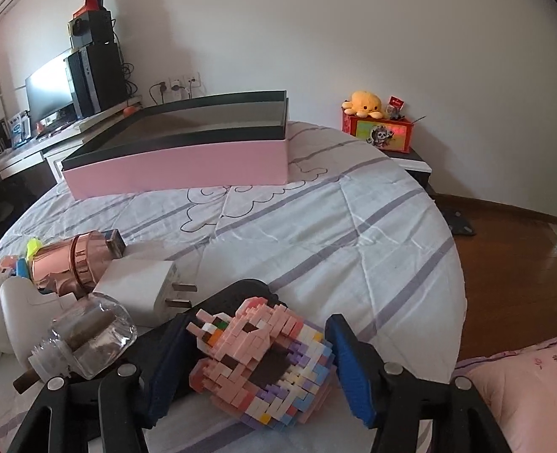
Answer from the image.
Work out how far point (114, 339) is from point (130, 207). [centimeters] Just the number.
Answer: 17.2
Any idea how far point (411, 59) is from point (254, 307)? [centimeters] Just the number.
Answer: 148.2
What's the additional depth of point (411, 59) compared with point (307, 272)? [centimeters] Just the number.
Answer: 86.4
